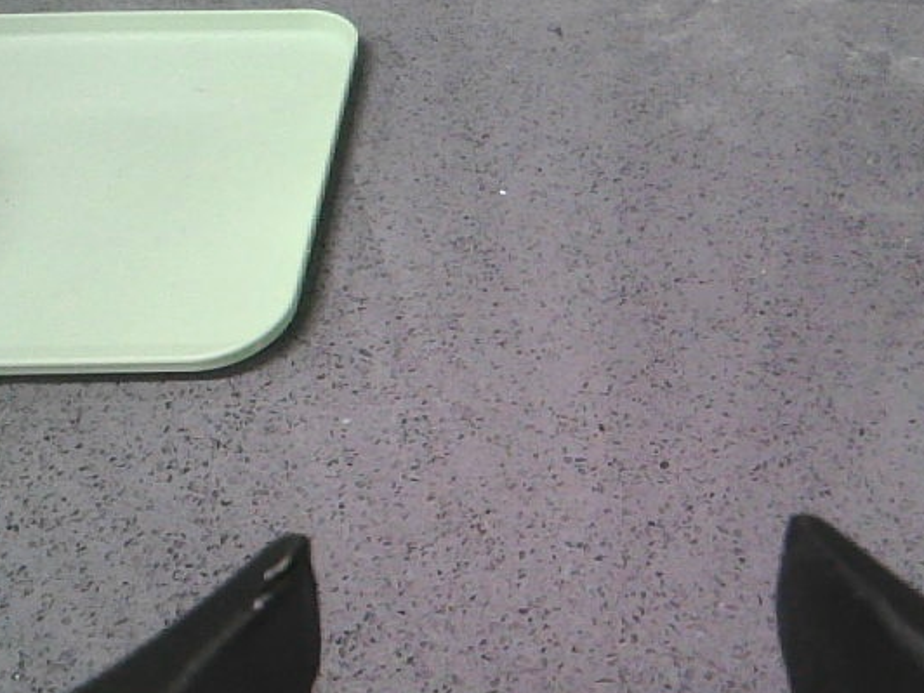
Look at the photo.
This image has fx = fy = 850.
What move do the gripper fingers need, in their own frame, to reach the tray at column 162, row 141? Answer in centimeters. Answer in a sentence.
The move that takes the tool tip to the tray, in its own frame, is 19.4 cm left, 2.0 cm up and 33.8 cm forward.
